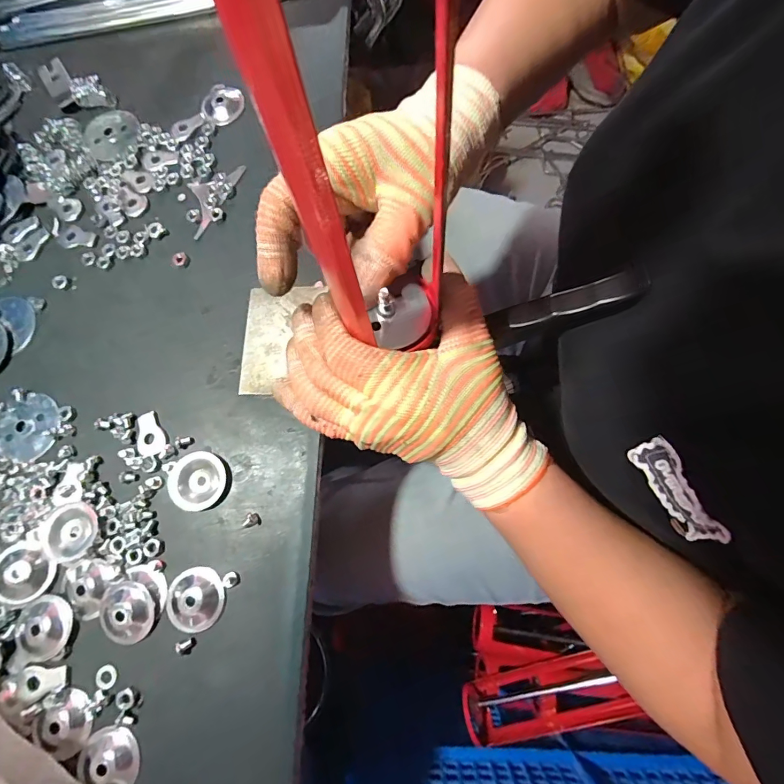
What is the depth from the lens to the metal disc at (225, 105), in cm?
33.2
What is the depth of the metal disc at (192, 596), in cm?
24.5
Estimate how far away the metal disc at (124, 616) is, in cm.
24.6
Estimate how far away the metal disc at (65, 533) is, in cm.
25.5
